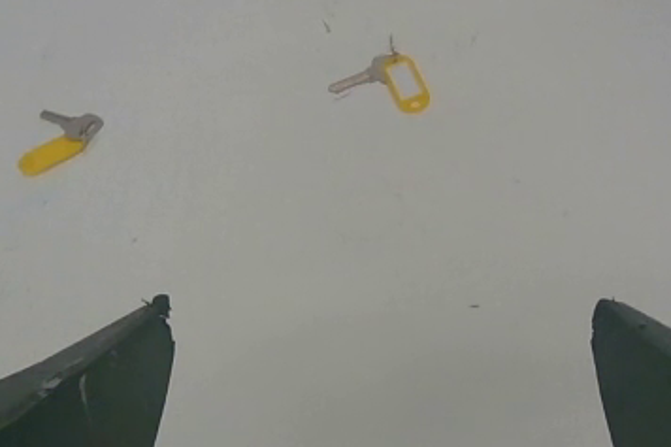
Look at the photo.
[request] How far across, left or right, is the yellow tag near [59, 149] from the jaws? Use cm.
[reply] 22.1 centimeters left
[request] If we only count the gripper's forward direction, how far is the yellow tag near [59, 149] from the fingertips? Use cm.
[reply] 27.6 centimeters
